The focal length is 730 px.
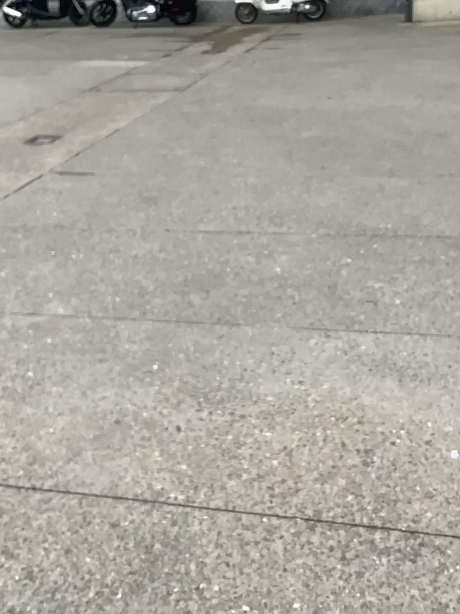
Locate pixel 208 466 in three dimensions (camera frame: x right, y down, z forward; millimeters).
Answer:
(-68, 509, 2396)

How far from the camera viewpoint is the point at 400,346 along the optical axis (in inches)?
117

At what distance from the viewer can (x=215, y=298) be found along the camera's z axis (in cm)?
349

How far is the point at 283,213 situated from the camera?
447 cm

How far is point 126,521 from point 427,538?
2.82 feet

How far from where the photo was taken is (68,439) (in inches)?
102

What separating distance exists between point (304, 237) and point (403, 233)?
55cm

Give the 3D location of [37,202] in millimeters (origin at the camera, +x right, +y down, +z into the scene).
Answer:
(-1307, -708, 4984)

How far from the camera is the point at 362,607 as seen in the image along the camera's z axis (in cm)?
186

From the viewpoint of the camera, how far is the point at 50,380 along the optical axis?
2.94 m

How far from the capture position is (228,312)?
335 cm

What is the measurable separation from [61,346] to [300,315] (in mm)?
1048

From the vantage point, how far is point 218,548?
2080mm

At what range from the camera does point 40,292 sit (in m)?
3.71

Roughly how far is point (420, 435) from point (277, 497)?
1.80 ft

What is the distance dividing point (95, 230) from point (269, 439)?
92.4 inches

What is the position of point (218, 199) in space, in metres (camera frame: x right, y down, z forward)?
(-0.07, -0.71, 4.78)
